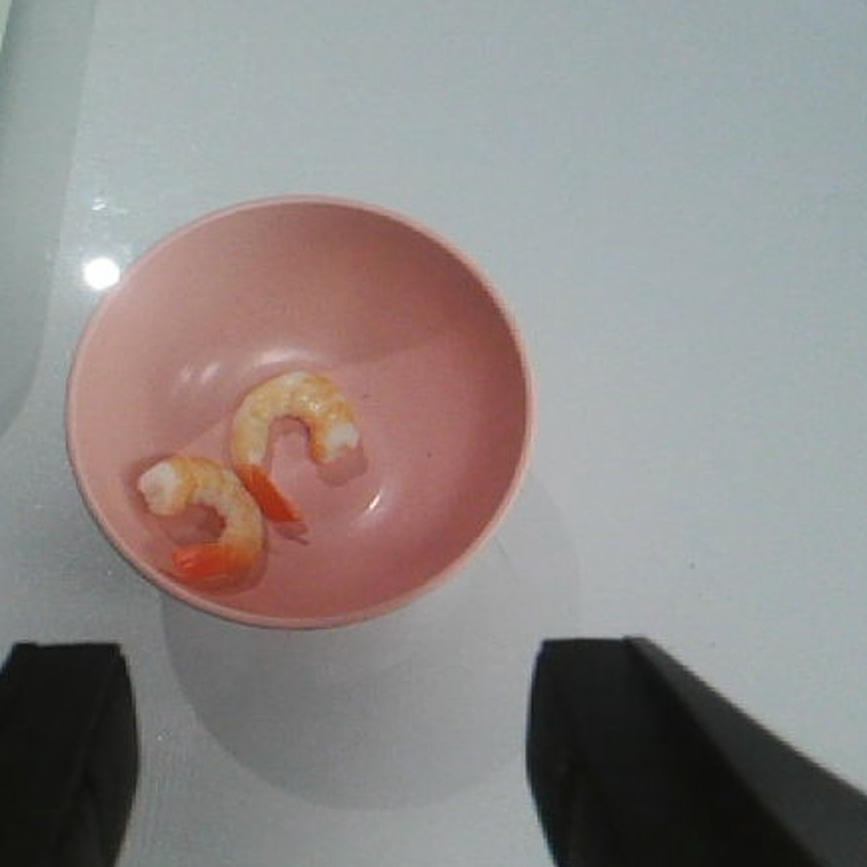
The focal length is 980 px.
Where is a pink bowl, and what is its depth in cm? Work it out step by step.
Pixel: (340, 288)
Endpoints: (143, 255), (457, 569)
Size in the image = √((457 - 143)² + (569 - 255)²) = 444 px
Real size ≈ 13.5 cm
Distance = focal length × real size / size in the image = 980 × 13.5 / 444 = 29.8 cm
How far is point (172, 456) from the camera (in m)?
0.33
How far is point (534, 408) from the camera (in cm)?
28.1
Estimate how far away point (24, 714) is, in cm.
9.8
